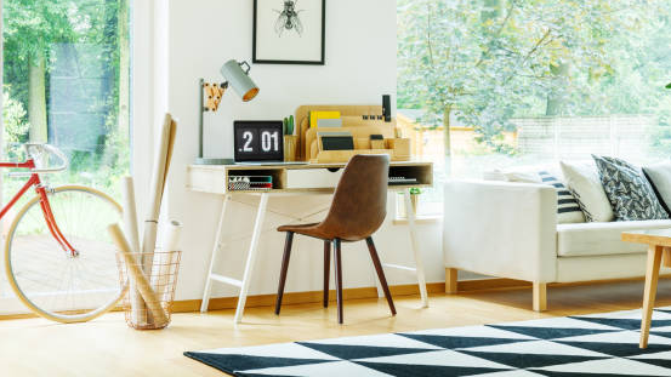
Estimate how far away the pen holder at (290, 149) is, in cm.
498.4
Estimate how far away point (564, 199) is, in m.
5.492
